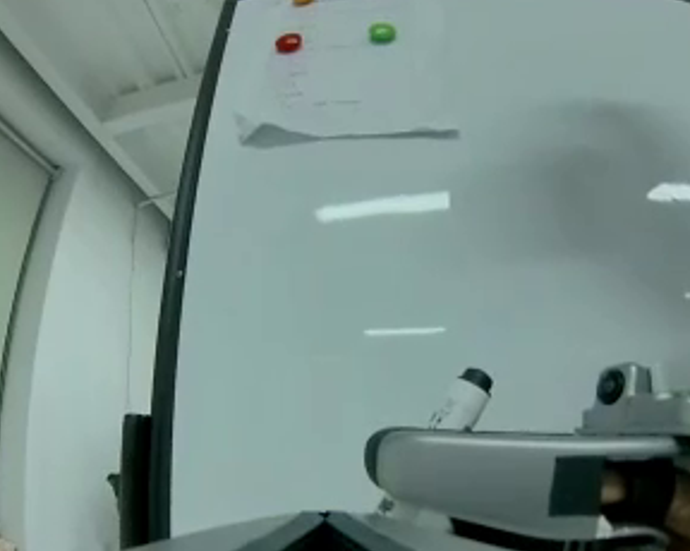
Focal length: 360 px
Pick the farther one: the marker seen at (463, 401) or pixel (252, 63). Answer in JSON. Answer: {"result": "pixel (252, 63)"}
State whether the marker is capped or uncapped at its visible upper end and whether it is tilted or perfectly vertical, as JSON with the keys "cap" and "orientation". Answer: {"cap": "capped", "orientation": "tilted"}
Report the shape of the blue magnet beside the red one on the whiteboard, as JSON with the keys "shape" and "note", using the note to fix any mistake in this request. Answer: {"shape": "round", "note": "The magnet beside the red one is green, not blue."}
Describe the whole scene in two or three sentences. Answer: A large dark-framed whiteboard fills most of the view, with a sheet of paper held on it by colourful magnets and ceiling lights reflected in its glossy surface. Grey mechanical parts and a white item with a dark end appear in the lower part of the picture. To the left are a pale wall and a white ceiling with beams.
